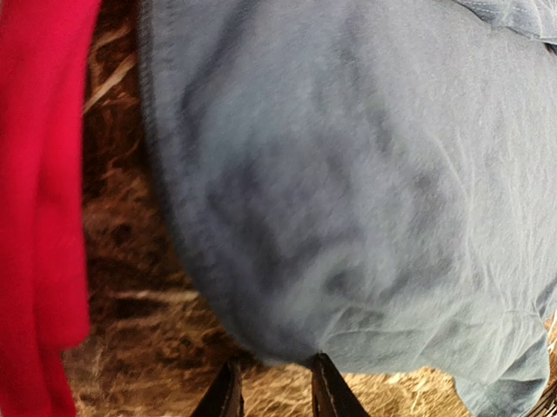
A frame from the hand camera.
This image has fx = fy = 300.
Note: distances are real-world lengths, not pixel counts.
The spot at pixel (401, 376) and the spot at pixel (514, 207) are 107 mm apart.
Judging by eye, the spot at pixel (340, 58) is 88 mm from the camera.
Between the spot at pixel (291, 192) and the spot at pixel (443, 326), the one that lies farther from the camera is the spot at pixel (443, 326).
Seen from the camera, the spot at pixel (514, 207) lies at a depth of 123 mm.
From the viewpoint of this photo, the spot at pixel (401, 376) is 121 mm away.
